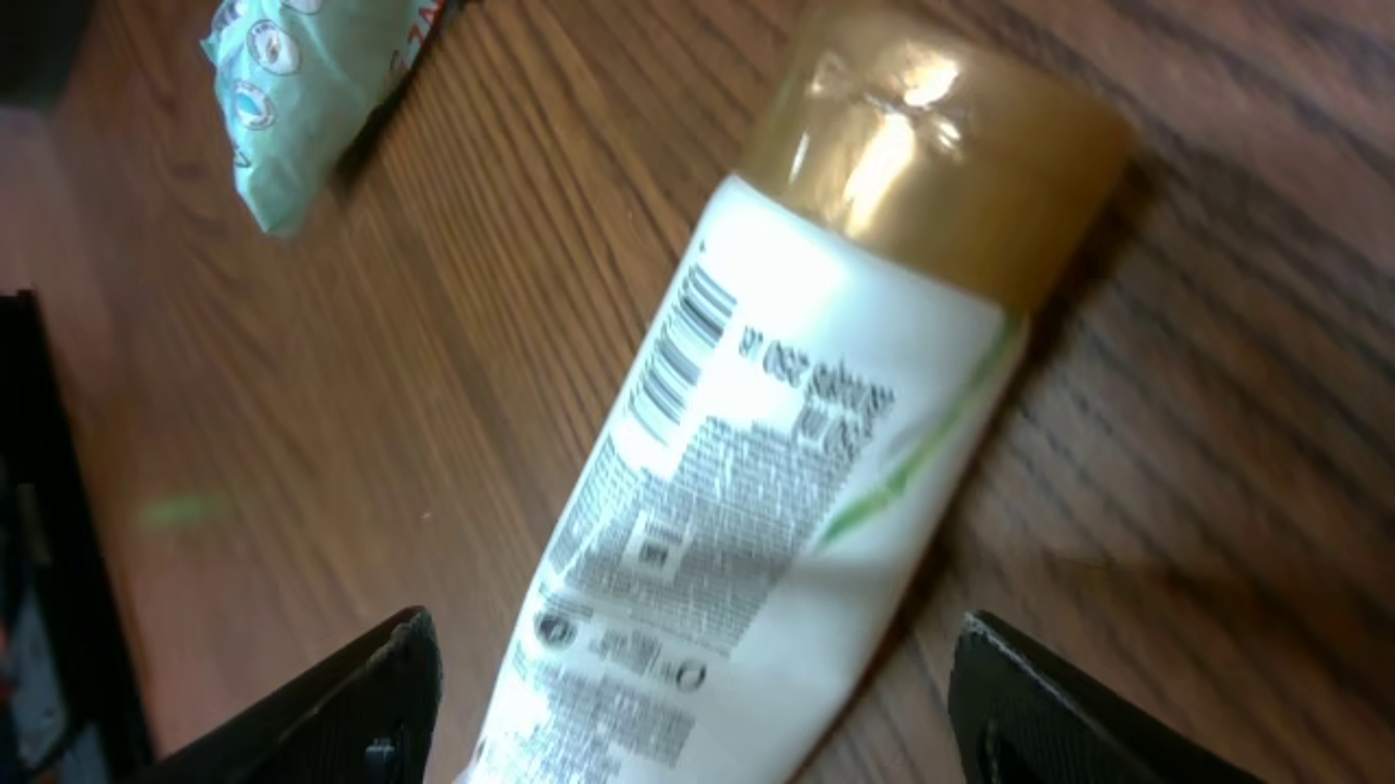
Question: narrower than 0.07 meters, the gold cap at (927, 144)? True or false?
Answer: true

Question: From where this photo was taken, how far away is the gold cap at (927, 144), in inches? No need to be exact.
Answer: About 4 inches from the camera.

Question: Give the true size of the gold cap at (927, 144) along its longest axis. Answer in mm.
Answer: My estimate is 47 millimeters.

